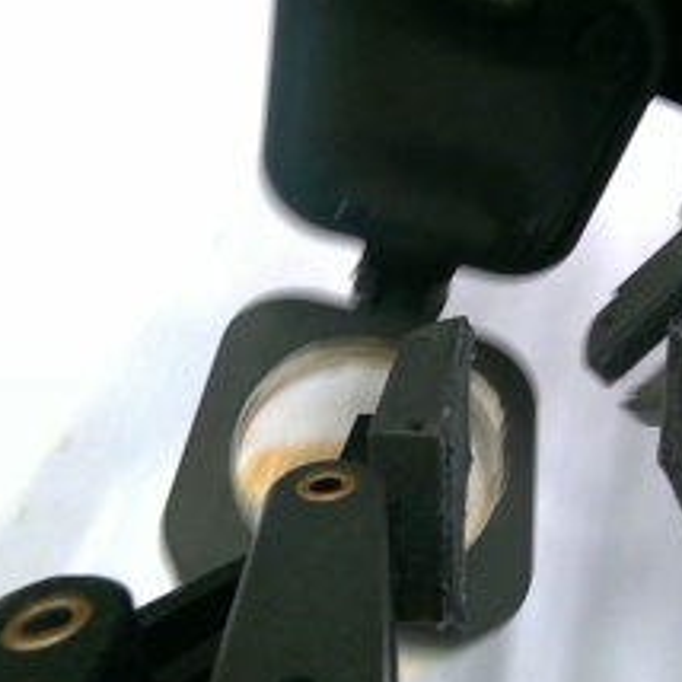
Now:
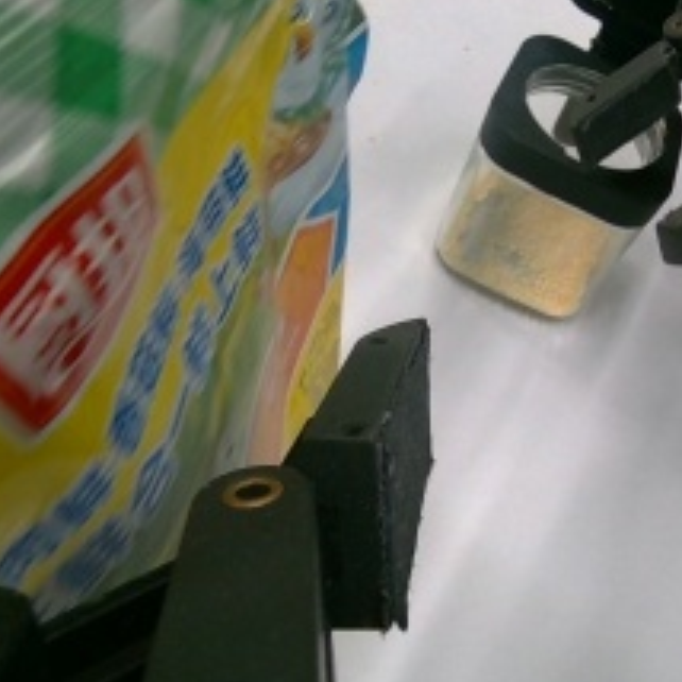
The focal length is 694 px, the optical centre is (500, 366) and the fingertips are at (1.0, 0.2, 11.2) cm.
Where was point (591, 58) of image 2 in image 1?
[362, 319]
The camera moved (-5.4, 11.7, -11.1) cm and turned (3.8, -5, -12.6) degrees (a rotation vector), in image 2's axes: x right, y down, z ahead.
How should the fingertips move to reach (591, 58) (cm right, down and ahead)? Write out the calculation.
Match in image 1: (362, 319)
Lens distortion: small
Corrected for the turn = (362, 319) rotated by (-3.8, 5, 12.6) degrees = (432, 343)
Disparity in y = 343 - 58 = 285 px
Pixels from centre = 343 - 366 = -23 px
Depth = (focal length × move down - pixels from centre × move ahead) / disparity = (694 × 11.7 - (-23) × (-11.1)) / 285 = (8119.8 - 255.3) / 285 = 7864.5 / 285 = 27.6 cm
Right of the camera = (x - centre x) × depth / focal length = (591 - 500) × 27.6 / 694 = 3.6 cm
Down from the camera = (y - centre y) × depth / focal length = (58 - 366) × 27.6 / 694 = -12.2 cm
From the fingertips = (right, down, depth) - fingertips = (3.6, -12.2, 27.6) - (1.0, 0.2, 11.2) = (2.6, -12.4, 16.4) cm
If I closed now, would that point be between the fingertips? no
